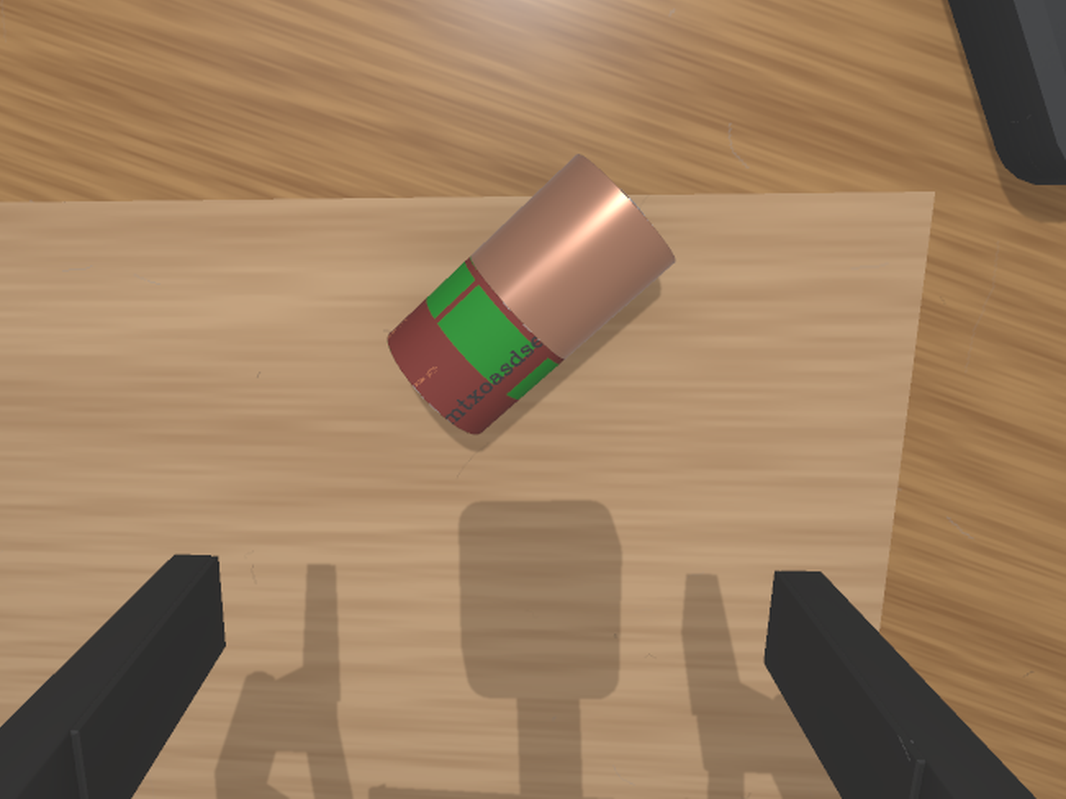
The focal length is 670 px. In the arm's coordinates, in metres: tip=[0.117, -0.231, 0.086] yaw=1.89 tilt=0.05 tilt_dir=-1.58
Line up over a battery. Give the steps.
Battery: pixel (529, 297)
Spot straight below the gripper: (506, 456)
Gap right in the picture ≈ 0.004 m
Gap up in the picture ≈ 0.048 m
Picture right, in the arm's axes = (cos(yaw), sin(yaw)) = (cos(1.89), sin(1.89)) = (-0.314, 0.949)
Picture up, in the arm's axes = (-sin(yaw), cos(yaw)) = (-0.949, -0.314)
Move = gap right × picture right + gap up × picture up = 0.004 × (-0.314, 0.949) + 0.048 × (-0.949, -0.314) = (-0.047, -0.011) m
New position = tip + move = (0.117, -0.231) + (-0.047, -0.011) = (0.070, -0.242) m
Length of the move = √((-0.047)² + (-0.011)²) = 0.048 m
Lined up to begin with (within 0.02 m)? 0.048 ≥ 0.02, so no
